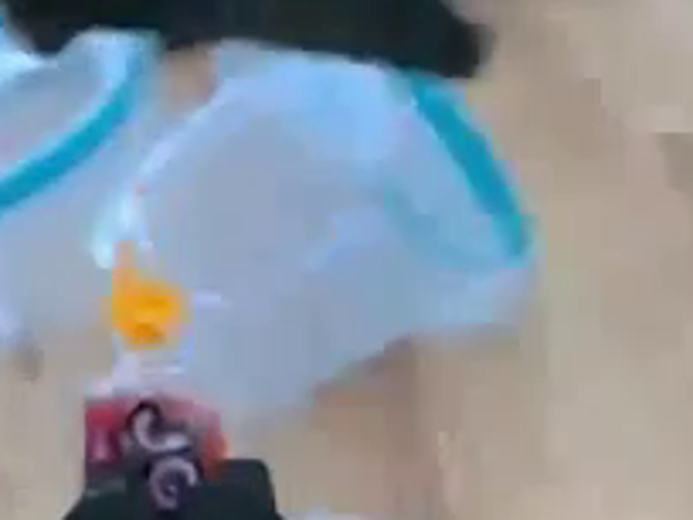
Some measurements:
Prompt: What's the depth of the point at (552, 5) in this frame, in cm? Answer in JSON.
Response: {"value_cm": 46.2}

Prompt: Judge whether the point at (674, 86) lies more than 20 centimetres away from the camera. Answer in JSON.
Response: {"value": true}

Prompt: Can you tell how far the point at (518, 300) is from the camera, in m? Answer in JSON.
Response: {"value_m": 0.327}

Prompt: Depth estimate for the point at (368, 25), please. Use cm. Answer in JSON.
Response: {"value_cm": 16.1}

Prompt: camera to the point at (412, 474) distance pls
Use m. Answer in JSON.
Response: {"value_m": 0.280}

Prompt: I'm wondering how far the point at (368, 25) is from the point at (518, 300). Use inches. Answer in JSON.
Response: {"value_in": 7.0}

